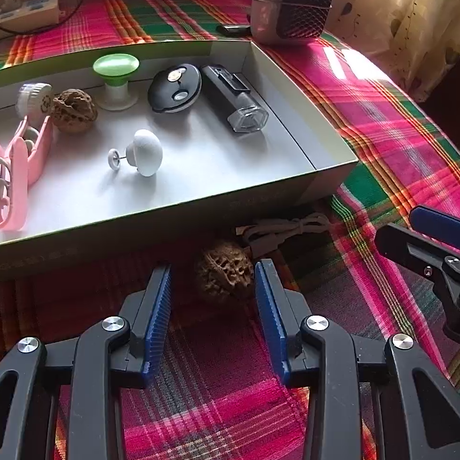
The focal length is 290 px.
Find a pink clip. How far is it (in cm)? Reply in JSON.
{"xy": [10, 170], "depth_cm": 11.5}
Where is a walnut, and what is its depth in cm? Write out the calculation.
Location: (225, 272)
Opposite edges: (223, 240), (225, 303)
Span in the image = √((225 − 223)² + (303 − 240)²) = 63 px
True span ≈ 2.7 cm
Distance from the camera = focal length × true span ÷ span in the image = 290 × 2.7 ÷ 63 = 12.4 cm
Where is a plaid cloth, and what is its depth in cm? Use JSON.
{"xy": [206, 410], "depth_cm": 9.9}
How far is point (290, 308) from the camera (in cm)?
8.5
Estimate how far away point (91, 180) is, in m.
0.156
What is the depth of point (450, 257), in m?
0.097
